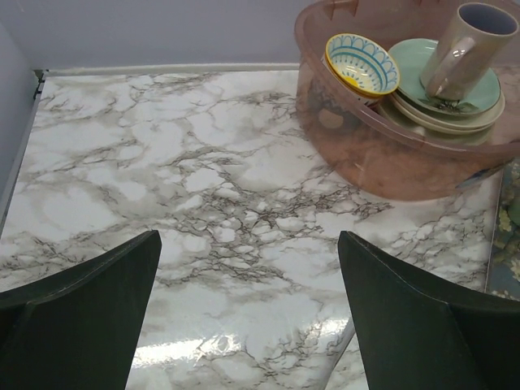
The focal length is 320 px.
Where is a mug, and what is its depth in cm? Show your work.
Location: (481, 28)
Edge pixels: (441, 36), (488, 67)
Size in pixels = sqrt((488 - 441)^2 + (67 - 36)^2) = 56 px
True size ≈ 8.4 cm
Distance from the camera = focal length * true size / size in pixels = 320 * 8.4 / 56 = 48.0 cm
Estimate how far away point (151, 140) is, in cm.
51.3
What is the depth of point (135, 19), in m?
0.543
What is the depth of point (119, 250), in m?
0.117
